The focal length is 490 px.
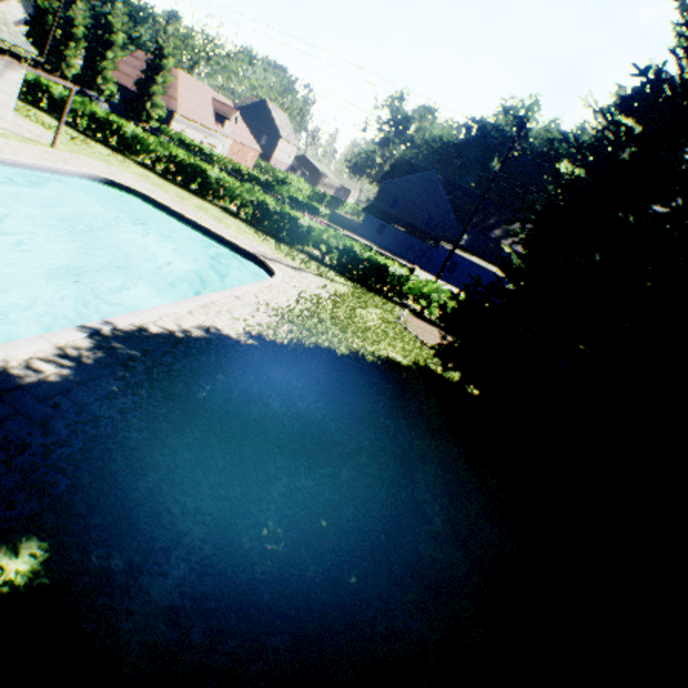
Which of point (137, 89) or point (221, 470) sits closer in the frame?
point (221, 470)

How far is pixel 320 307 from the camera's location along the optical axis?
18.4 metres

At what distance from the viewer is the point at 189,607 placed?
523 cm

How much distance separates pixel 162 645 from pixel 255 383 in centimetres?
597

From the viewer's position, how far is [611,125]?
11.2m

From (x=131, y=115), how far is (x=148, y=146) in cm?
2092

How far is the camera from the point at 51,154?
64.7 ft

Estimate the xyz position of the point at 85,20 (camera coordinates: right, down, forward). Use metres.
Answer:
(-27.45, -34.26, 46.54)

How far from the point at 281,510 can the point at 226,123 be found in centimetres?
6259

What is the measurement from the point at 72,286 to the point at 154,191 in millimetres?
9292

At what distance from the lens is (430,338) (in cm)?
2358

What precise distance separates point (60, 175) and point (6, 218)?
9.10 feet

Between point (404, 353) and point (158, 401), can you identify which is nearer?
point (158, 401)

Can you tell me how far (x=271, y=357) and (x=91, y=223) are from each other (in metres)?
15.0

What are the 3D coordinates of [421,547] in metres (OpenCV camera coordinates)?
(0.39, 1.03, 2.71)

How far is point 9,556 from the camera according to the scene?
183 inches

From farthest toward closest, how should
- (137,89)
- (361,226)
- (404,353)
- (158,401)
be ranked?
(361,226), (137,89), (404,353), (158,401)

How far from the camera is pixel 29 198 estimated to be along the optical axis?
58.9 ft

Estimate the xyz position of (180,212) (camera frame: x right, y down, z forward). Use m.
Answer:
(-7.58, -6.09, 21.62)

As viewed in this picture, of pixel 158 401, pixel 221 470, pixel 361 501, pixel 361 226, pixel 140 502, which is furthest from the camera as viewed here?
pixel 361 226

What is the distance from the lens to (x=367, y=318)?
20.9 metres

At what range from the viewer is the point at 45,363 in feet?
24.0

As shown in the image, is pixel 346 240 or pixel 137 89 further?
pixel 137 89
